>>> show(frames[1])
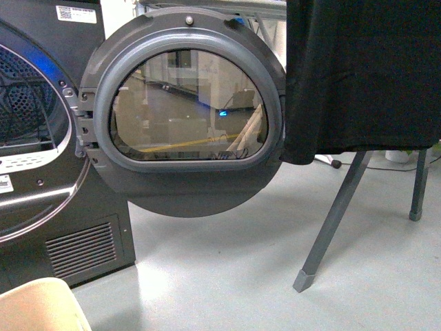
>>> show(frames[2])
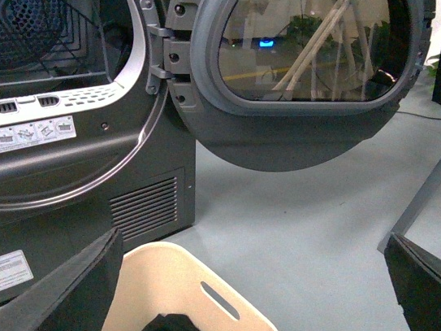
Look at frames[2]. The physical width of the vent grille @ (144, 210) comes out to 15.3 centimeters.
